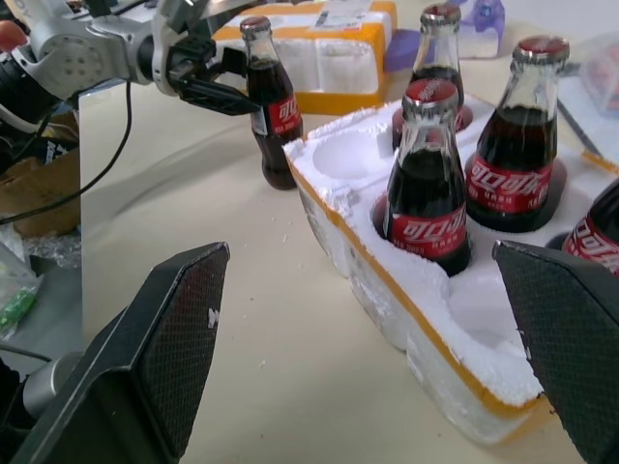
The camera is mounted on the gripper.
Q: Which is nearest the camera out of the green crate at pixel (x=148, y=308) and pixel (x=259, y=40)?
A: No green crate in view.
Q: Quick one: depth of pixel (x=322, y=233)? No need to be exact.
A: 32 cm.
Q: Out of pixel (x=478, y=424) and pixel (x=17, y=58), which one is the farther away?
A: Pixel (x=17, y=58).
